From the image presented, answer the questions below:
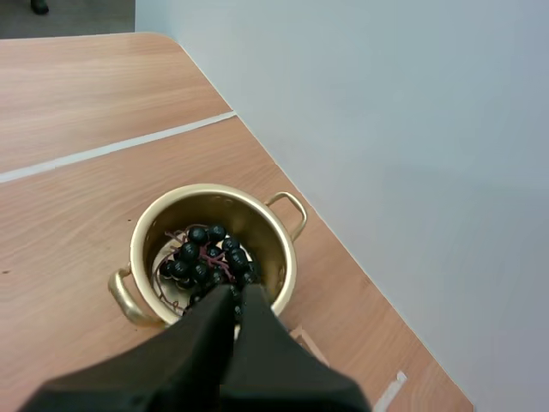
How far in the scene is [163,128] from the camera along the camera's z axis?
47.7cm

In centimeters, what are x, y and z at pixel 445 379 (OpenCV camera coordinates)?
(22.1, 22.3, 43.0)

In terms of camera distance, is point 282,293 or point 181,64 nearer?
point 282,293

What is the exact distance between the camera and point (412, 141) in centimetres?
35.2

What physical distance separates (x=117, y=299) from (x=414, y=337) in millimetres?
380

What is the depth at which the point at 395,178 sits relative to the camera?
38.4cm

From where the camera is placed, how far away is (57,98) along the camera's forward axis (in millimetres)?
435

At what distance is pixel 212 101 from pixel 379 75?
29.2 cm

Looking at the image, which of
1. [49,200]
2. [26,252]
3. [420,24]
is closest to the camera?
[420,24]

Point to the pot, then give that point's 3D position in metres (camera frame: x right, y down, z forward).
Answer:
[257, 225], at (-0.021, 0.018, 0.376)

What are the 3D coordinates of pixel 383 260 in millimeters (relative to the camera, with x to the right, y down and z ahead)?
(142, 68, 444)

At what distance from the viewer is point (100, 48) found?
513 millimetres

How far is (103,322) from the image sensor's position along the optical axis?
0.319 metres

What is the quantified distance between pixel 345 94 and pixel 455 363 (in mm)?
365

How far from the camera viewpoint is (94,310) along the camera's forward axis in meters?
0.322

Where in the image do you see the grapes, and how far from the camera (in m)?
(201, 257), 0.333 m

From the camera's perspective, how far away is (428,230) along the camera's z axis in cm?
37.9

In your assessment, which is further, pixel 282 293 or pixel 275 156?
pixel 275 156

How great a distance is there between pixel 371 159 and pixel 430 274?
0.512ft
